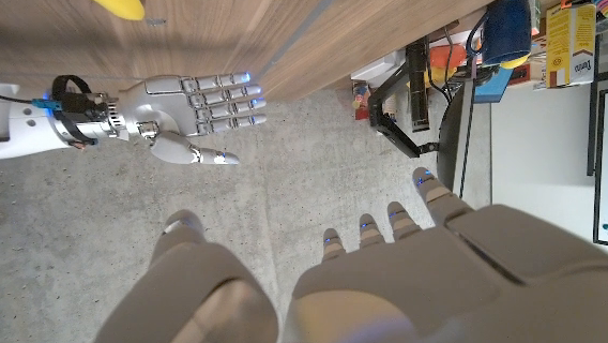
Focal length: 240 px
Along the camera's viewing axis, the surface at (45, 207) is 67.5 centimetres out.
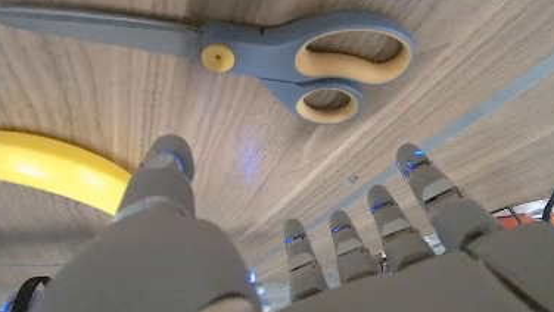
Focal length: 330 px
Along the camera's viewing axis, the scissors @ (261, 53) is 17.2 centimetres out.
